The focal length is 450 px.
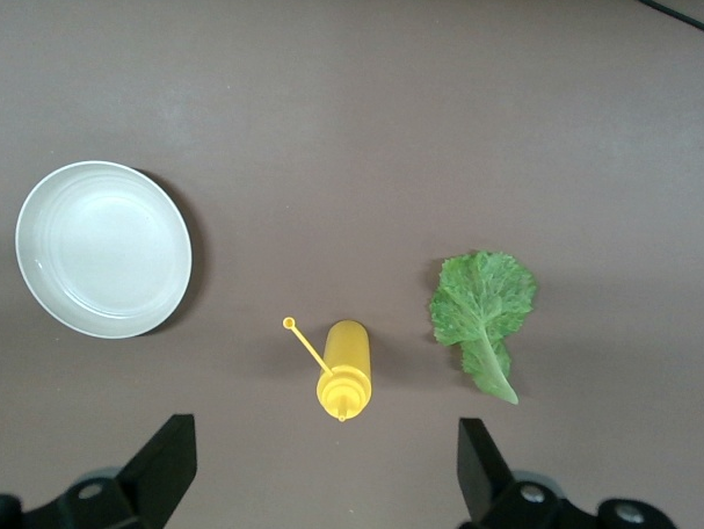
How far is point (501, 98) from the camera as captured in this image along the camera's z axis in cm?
47.1

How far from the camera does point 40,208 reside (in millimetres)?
505

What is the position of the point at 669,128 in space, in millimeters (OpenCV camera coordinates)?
(338, -145, 466)

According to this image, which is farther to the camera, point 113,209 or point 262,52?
point 113,209

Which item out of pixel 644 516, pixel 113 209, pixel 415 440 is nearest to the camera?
pixel 644 516

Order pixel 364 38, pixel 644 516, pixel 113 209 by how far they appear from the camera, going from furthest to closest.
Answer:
pixel 113 209, pixel 364 38, pixel 644 516

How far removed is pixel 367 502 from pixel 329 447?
3.54 inches

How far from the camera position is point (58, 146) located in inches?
20.05

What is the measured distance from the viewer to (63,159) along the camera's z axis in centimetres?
51.2

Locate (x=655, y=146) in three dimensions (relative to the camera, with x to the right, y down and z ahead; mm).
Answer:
(325, -126, 470)

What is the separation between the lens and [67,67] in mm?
493

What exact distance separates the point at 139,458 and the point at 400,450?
0.479 meters

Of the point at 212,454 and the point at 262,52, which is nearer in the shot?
the point at 262,52

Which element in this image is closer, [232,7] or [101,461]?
[232,7]

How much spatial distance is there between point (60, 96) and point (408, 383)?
20.15 inches

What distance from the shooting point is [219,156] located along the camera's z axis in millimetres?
500

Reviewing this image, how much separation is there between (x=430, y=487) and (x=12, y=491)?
1.787 feet

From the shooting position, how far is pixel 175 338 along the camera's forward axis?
542mm

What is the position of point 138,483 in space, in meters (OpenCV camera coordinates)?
(-0.054, 0.056, 0.114)

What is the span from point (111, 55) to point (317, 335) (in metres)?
0.384

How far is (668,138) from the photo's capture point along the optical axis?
468mm

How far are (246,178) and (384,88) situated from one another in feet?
0.588

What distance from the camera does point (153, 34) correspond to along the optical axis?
1.580ft
